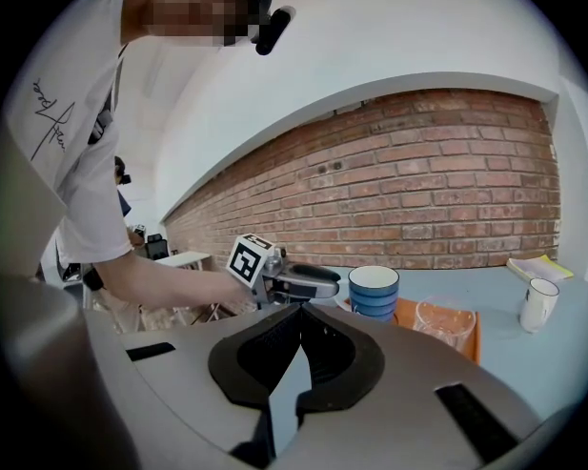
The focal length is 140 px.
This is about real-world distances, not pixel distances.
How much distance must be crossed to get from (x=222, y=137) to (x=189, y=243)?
5.511ft

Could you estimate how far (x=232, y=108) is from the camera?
0.632 m

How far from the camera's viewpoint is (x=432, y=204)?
14.67 inches

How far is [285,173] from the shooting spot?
68.9 centimetres

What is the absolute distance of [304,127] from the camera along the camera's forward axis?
57.7cm

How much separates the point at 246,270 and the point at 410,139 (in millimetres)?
639

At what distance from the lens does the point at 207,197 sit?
3.989 ft

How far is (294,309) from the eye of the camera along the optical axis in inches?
3.76

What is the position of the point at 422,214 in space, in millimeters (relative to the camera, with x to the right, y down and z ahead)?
(449, -71, 399)

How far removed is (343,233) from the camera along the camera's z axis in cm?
58.5

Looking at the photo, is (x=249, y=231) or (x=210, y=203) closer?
(x=249, y=231)

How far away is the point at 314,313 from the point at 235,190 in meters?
1.016

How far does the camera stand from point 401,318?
0.617 feet

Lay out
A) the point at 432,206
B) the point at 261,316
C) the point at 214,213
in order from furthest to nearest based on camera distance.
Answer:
1. the point at 214,213
2. the point at 432,206
3. the point at 261,316

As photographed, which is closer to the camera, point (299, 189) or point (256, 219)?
point (299, 189)

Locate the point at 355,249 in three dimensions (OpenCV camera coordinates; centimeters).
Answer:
(25.6, 5.9, 56.7)

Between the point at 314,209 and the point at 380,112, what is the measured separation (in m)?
0.484
